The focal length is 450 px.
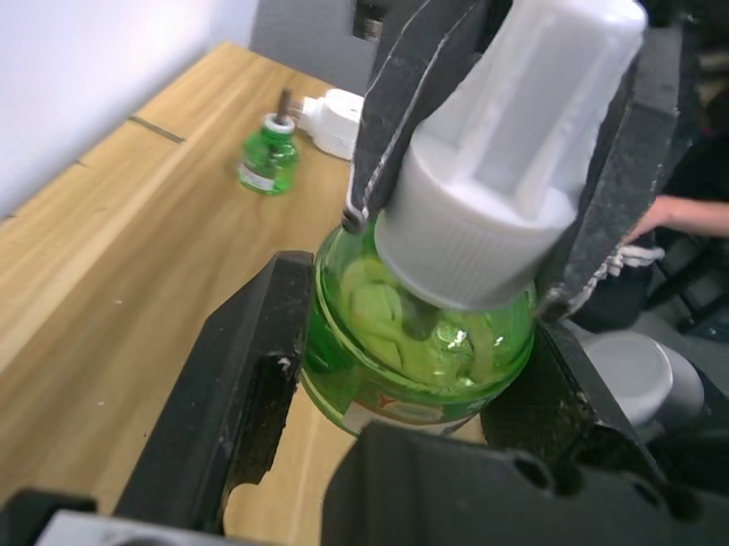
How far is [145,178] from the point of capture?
33.6cm

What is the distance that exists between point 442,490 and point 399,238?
0.03 meters

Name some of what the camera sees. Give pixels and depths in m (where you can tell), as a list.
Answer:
- white ribbed cap (518, 149): 0.055 m
- green liquid bottle (416, 347)

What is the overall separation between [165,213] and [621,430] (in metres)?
0.32

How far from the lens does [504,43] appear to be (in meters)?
0.05

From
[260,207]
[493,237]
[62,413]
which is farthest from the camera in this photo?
[260,207]

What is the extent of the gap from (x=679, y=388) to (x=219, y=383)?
0.40 m

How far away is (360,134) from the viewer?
2.59 inches

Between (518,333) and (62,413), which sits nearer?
(518,333)

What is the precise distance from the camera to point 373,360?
0.231 feet

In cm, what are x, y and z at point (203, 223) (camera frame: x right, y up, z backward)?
(-11.9, 3.6, -32.9)

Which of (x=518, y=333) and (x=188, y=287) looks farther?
(x=188, y=287)

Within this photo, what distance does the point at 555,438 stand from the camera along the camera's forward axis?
70 millimetres

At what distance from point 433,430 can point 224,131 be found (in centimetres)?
38.5

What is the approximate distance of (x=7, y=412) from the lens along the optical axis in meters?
0.22

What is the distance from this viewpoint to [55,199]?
0.991 feet

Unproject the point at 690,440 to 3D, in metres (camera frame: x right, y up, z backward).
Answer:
(0.234, -0.121, -0.318)

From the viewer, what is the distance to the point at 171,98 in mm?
406
